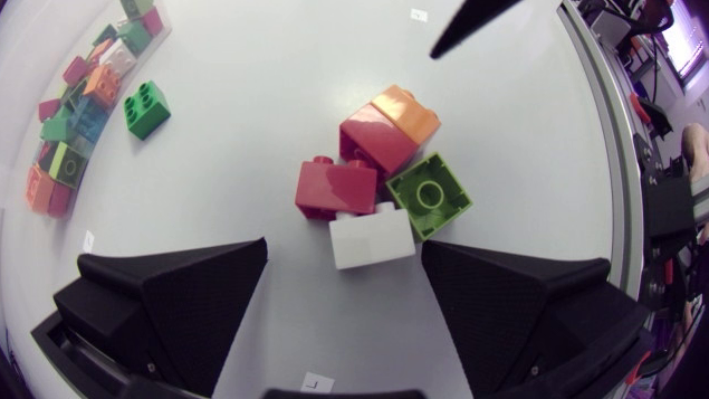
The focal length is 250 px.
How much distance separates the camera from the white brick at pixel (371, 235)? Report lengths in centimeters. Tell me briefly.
The white brick at pixel (371, 235) has a depth from the camera of 9.8 cm.
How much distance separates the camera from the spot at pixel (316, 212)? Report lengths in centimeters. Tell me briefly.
The spot at pixel (316, 212) has a depth from the camera of 11.1 cm.
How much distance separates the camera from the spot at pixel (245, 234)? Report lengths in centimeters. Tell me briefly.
The spot at pixel (245, 234) has a depth from the camera of 12.5 cm.
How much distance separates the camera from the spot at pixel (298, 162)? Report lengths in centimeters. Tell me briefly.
The spot at pixel (298, 162) has a depth from the camera of 13.7 cm.
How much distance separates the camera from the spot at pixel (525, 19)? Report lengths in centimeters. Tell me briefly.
The spot at pixel (525, 19) has a depth from the camera of 19.7 cm.
